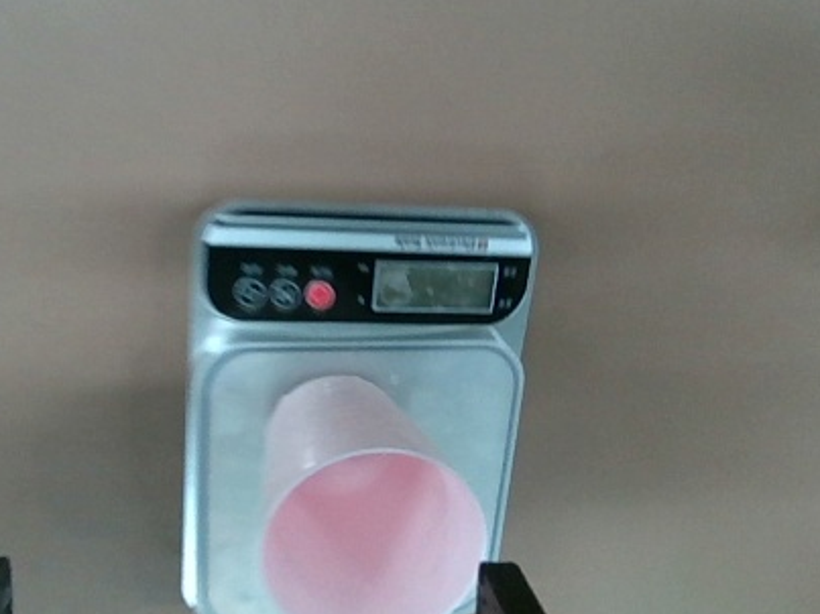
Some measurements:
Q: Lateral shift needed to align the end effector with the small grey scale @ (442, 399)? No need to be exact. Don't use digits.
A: Right seven centimetres
